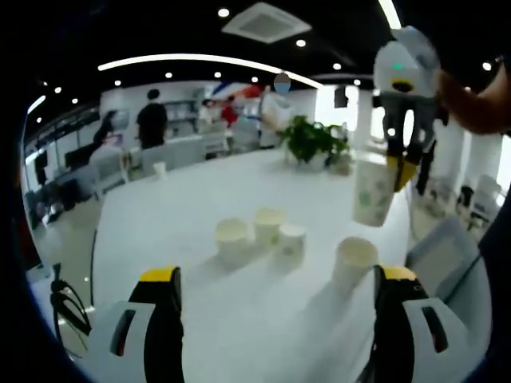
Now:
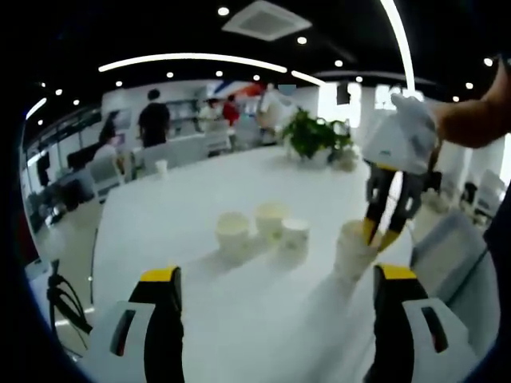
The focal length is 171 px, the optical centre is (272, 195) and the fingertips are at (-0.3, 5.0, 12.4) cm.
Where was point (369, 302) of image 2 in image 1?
[369, 304]
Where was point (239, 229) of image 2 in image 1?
[237, 234]
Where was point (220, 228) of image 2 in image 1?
[219, 233]
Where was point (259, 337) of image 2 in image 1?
[259, 339]
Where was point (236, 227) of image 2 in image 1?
[235, 232]
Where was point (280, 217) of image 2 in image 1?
[278, 223]
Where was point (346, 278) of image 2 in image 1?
[344, 285]
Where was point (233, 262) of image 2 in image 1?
[232, 266]
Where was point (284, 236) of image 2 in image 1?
[281, 242]
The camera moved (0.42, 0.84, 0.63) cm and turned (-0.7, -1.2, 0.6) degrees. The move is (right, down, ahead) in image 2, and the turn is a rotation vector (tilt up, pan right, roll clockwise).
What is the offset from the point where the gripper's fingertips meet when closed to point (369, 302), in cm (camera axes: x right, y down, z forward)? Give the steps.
In image 1: (369, 304)
Lens distortion: too large to triangulate
Estimated depth ≈ 21.6 cm
Right of the camera ≈ 16.8 cm
Down from the camera ≈ 18.5 cm
Offset = (right, down, depth) − fingertips = (16.8, 18.5, 21.6) − (-0.3, 5.0, 12.4) = (17.1, 13.5, 9.2) cm
Between the fingers? no
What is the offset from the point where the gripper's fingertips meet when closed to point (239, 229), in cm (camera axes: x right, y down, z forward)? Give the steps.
In image 1: (237, 234)
Lens distortion: small
Without the rotation = (237, 234) rotated by (0.7, 1.2, -0.6) degrees = (241, 232)
Disparity in y = 232 − 229 = 3 px, too small to triangulate
Estimated depth ≈ 28.7 cm
Right of the camera ≈ -5.8 cm
Down from the camera ≈ 5.8 cm
Offset = (right, down, depth) − fingertips = (-5.8, 5.8, 28.7) − (-0.3, 5.0, 12.4) = (-5.5, 0.8, 16.3) cm
Between the fingers? no
